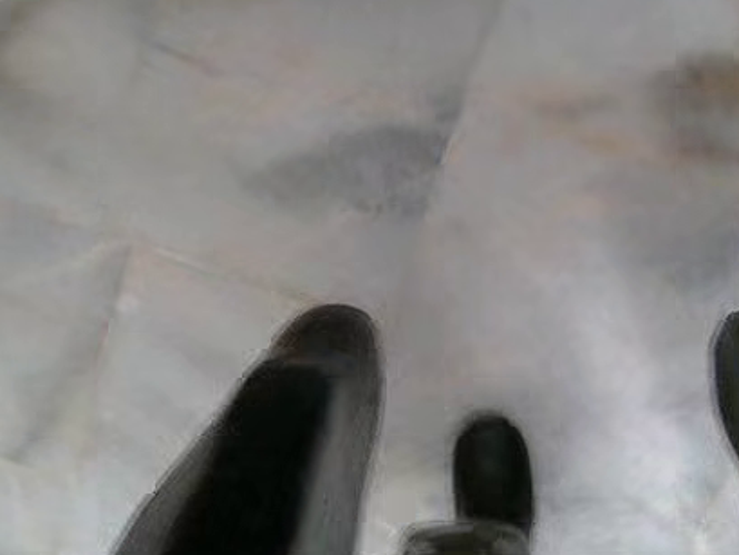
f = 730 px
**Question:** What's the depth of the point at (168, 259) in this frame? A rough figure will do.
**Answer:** I'd estimate 734 mm.

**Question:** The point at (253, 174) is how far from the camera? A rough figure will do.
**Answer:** About 715 mm from the camera.

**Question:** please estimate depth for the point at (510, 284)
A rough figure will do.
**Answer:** Somewhere near 643 mm.

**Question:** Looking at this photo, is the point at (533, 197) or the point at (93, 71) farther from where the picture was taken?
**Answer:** It's the point at (93, 71).

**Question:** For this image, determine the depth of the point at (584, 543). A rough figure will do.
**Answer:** Roughly 615 mm.

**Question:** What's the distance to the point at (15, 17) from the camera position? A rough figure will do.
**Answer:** I'd estimate 855 mm.

